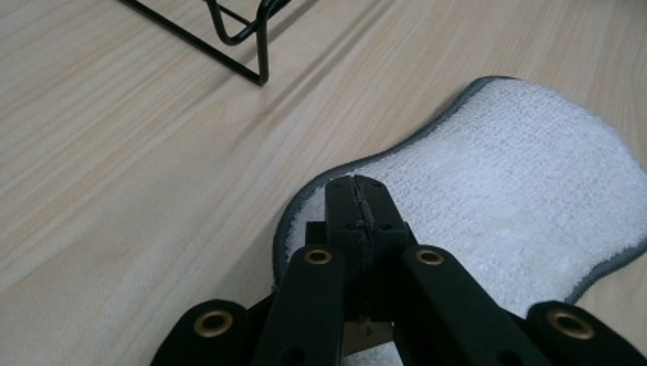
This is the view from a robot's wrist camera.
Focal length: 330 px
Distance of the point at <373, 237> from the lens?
79 mm.
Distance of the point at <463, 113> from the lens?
164 mm.
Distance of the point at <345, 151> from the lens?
149 mm.
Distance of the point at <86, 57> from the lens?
152 mm.
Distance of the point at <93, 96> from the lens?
144 mm.
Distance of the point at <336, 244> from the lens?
79 mm.
